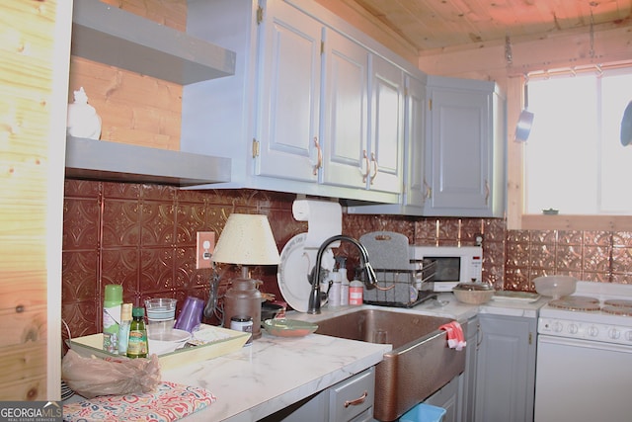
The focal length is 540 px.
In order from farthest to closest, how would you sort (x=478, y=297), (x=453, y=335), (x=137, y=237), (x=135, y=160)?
1. (x=478, y=297)
2. (x=453, y=335)
3. (x=137, y=237)
4. (x=135, y=160)

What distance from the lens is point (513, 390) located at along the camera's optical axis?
9.20 ft

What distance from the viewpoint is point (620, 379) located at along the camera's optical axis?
8.49ft

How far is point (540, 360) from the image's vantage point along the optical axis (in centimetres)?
276

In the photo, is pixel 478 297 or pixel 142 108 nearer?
pixel 142 108

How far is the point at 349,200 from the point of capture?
292cm

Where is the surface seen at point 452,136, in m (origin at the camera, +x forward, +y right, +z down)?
(3.21, 0.81, -0.44)

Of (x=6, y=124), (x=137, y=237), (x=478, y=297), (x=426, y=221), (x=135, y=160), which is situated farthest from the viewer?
(x=426, y=221)

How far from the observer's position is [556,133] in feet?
11.4

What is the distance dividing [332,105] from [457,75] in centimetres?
177

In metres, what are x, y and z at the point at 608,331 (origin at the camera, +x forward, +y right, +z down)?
(2.62, 1.41, 0.58)

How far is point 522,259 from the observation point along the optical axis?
3.43 meters

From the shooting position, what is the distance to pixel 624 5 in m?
2.93

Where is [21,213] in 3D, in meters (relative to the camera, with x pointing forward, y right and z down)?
(0.93, -0.50, 0.01)

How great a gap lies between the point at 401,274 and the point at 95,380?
1.75 m

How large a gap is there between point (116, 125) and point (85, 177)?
212 mm

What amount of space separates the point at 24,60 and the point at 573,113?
328 cm

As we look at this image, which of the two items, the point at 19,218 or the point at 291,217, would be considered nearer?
the point at 19,218

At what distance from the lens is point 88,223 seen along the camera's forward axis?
1.64 metres

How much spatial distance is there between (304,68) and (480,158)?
5.30 feet

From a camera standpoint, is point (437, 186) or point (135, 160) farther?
point (437, 186)

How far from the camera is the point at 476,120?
10.7 feet

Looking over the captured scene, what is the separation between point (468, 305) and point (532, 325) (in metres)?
0.33
